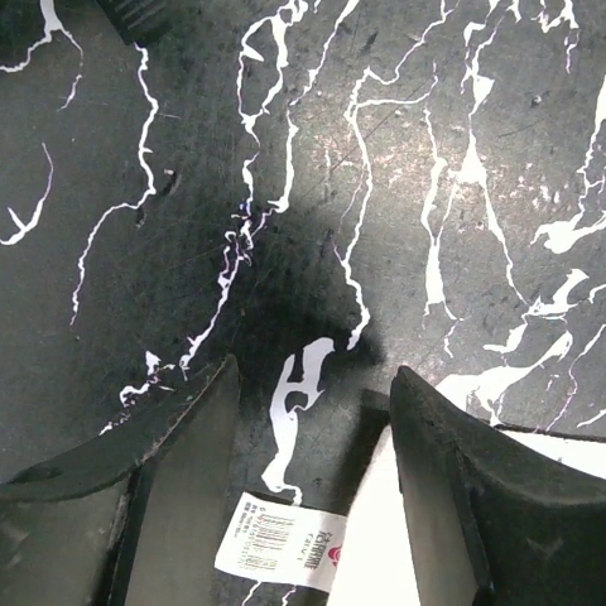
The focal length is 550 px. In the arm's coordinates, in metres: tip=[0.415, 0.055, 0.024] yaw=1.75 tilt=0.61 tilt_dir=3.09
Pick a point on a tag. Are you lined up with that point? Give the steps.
Tag: pixel (282, 543)
Spot straight below the gripper: (307, 366)
Error right in the image ≈ -0.009 m
Error up in the image ≈ -0.061 m
Image right, in the arm's axes = (cos(yaw), sin(yaw)) = (cos(1.75), sin(1.75)) = (-0.178, 0.984)
Image up, in the arm's axes = (-sin(yaw), cos(yaw)) = (-0.984, -0.178)
Move = error right · image right + error up · image up = -0.009 · (-0.178, 0.984) + (-0.061) · (-0.984, -0.178) = (0.062, 0.002) m
Target = tip + move = (0.415, 0.055) + (0.062, 0.002) = (0.477, 0.057) m
Length of the move = √(0.062² + 0.002²) = 0.062 m
Lined up (within 0.02 m)? 0.062 ≥ 0.02, so no
